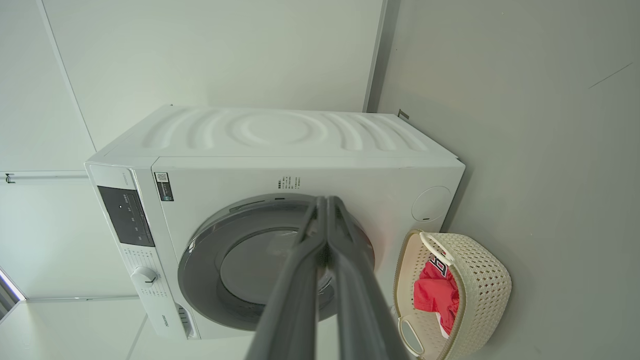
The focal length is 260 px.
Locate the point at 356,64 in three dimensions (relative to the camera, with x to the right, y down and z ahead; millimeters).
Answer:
(135, -427, 981)

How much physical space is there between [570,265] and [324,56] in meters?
0.899

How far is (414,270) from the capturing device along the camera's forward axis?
1.909 ft

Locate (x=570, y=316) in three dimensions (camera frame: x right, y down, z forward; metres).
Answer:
(0.377, 0.203, 0.350)

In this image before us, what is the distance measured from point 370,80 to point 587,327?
0.923 metres

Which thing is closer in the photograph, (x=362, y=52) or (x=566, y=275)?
(x=566, y=275)

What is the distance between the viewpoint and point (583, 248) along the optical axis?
350 millimetres

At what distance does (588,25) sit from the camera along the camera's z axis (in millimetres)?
338

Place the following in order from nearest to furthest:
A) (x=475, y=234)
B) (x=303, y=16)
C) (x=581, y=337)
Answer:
(x=581, y=337) → (x=475, y=234) → (x=303, y=16)

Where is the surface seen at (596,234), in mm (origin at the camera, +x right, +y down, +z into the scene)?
(387, 74, 337)

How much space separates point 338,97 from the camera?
1.026 m

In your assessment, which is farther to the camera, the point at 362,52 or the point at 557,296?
the point at 362,52

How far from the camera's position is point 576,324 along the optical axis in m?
0.340

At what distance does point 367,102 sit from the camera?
104.8cm

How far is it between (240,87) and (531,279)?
0.991 meters

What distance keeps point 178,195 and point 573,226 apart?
64.1cm

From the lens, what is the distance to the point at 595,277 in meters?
0.328

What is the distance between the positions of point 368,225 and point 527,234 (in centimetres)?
28.7

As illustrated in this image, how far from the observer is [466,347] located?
41.1cm

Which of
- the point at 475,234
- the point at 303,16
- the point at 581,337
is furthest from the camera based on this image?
the point at 303,16

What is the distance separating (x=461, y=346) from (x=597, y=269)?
0.229 metres

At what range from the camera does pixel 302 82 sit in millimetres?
984

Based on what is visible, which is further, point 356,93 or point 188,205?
point 356,93
